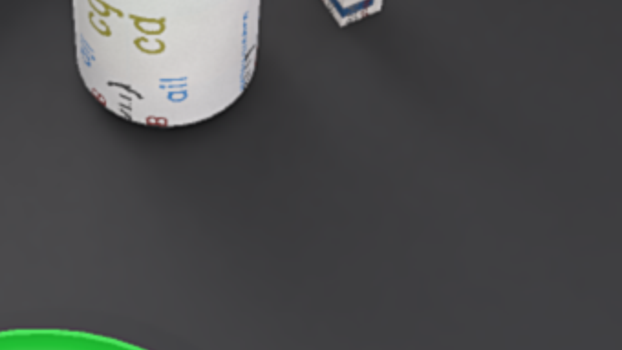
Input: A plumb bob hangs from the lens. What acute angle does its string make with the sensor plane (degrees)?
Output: around 57 degrees
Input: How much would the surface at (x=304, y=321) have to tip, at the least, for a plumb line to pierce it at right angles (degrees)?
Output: around 0 degrees
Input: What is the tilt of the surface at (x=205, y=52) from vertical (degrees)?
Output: around 0 degrees
